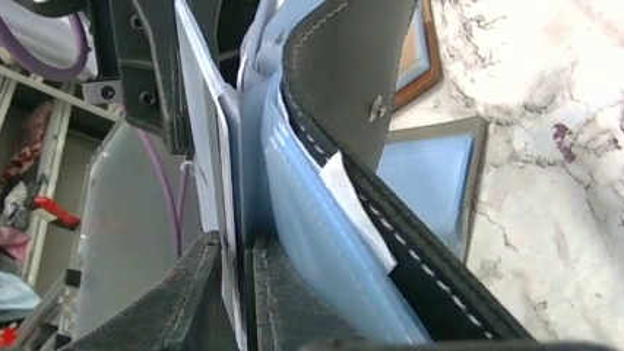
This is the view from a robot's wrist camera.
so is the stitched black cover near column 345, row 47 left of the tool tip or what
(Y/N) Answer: N
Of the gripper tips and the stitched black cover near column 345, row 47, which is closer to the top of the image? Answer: the stitched black cover near column 345, row 47
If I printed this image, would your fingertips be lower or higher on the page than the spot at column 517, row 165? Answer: lower
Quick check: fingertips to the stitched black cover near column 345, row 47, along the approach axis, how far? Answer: 45 mm
